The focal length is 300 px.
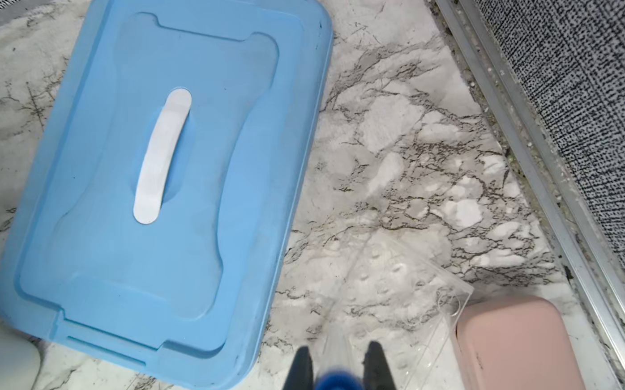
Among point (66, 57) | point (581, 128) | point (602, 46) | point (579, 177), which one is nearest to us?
point (602, 46)

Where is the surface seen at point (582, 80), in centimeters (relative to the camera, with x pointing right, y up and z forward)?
(21.7, 8.7, 22.7)

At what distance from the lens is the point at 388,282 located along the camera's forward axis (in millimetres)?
240

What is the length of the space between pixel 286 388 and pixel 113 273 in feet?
0.81

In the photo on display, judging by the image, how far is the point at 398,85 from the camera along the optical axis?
0.860ft

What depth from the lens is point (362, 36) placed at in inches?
10.78

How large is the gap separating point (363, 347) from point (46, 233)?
287 millimetres

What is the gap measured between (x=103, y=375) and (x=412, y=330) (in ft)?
0.85

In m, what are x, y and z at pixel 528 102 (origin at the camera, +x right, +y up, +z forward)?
(0.218, 0.088, 0.289)

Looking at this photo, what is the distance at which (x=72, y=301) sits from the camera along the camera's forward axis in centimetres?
26.4

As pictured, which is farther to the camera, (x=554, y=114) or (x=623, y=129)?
(x=554, y=114)

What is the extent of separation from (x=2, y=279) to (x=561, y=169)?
511mm

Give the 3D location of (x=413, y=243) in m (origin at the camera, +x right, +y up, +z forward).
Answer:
(0.083, -0.037, 0.242)

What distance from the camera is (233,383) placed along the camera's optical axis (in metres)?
0.24

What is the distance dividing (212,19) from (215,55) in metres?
0.03

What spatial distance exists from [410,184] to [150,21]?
11.02 inches

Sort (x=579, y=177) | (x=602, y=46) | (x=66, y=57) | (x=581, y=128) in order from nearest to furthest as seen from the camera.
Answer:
(x=602, y=46) < (x=581, y=128) < (x=579, y=177) < (x=66, y=57)

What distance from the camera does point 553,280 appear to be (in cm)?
22.2

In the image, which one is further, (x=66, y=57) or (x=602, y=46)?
(x=66, y=57)

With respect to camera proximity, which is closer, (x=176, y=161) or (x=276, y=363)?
(x=276, y=363)

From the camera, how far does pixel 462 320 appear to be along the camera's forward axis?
0.21 metres

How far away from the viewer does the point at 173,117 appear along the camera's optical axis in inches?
10.69

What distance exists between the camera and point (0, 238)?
300 millimetres
